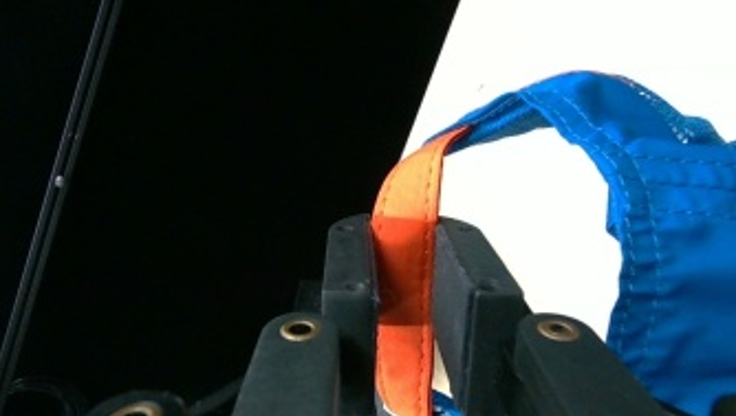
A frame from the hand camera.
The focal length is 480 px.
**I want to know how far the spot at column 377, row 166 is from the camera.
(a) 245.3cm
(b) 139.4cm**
b

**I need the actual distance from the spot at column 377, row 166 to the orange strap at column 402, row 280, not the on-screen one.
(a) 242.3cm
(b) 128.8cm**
b

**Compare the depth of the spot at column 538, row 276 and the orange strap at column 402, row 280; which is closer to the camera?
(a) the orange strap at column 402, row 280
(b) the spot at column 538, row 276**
a

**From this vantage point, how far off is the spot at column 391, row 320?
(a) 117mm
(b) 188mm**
a

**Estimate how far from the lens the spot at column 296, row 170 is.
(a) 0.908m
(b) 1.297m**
b

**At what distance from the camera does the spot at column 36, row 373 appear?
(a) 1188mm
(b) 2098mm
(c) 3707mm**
a

